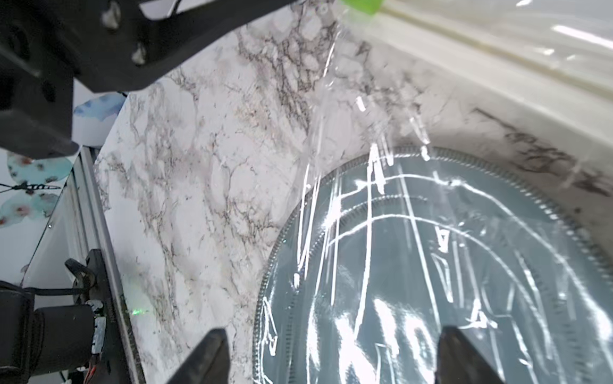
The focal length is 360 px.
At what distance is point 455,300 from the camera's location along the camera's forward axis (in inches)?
7.76

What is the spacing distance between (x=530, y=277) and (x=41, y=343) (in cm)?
44.5

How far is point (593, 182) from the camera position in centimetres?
16.2

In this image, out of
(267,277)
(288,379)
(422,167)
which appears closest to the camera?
(422,167)

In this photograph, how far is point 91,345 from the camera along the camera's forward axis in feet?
1.392

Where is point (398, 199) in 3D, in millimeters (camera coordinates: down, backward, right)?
(3, -226, 59)

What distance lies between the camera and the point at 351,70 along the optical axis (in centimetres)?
26.5

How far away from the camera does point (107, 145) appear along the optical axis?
563mm

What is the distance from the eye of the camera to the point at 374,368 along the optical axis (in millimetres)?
224

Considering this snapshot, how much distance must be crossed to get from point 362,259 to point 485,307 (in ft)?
0.250

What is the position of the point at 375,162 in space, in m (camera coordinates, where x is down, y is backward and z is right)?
(-0.020, -0.241, 0.047)

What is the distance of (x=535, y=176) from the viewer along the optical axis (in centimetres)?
17.8

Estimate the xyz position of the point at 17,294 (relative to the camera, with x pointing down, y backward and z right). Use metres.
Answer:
(0.093, -0.383, -0.287)

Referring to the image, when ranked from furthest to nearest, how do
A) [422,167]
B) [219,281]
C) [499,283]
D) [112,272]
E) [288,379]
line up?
1. [112,272]
2. [219,281]
3. [288,379]
4. [422,167]
5. [499,283]

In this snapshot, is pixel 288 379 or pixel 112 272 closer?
pixel 288 379

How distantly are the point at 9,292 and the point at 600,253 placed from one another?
0.486 m

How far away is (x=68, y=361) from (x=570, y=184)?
47.9 cm

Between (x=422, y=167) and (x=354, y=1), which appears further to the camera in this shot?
(x=422, y=167)

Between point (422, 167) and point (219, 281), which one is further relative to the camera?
point (219, 281)

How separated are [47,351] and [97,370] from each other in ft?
0.180

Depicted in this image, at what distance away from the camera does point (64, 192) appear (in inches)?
25.11

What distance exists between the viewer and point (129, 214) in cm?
47.0
